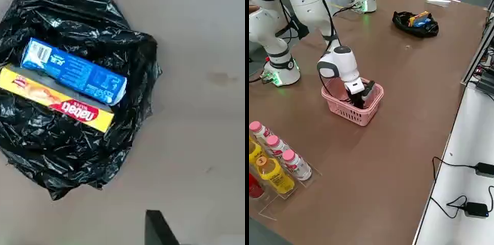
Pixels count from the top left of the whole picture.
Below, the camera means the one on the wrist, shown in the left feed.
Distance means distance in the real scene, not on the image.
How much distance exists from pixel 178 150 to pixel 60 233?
33.0 centimetres

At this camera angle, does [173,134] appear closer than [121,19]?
No

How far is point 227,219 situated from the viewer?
2.457ft

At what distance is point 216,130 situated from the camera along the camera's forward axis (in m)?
0.654

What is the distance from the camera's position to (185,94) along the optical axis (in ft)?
2.009

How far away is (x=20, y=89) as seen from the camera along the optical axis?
1.491 ft

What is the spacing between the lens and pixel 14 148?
0.555m

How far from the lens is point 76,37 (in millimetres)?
493

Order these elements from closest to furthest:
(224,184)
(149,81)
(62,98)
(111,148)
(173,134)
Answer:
1. (62,98)
2. (149,81)
3. (111,148)
4. (173,134)
5. (224,184)

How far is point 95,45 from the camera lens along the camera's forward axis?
1.672 feet

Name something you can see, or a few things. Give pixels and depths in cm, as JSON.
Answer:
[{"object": "long yellow-orange pack", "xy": [55, 100], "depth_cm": 46.9}, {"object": "blue pack", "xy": [72, 71], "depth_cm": 49.2}]

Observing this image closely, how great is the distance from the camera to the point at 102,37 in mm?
491

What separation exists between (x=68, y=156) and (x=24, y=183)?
123mm

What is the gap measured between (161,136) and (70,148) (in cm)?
19.0

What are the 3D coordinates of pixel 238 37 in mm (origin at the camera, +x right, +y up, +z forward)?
(213, 160, 588)

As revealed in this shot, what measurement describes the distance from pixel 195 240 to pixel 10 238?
44.8cm

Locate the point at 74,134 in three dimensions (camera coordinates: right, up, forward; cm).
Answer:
(-9.8, -2.5, 59.4)

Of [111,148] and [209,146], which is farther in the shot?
[209,146]
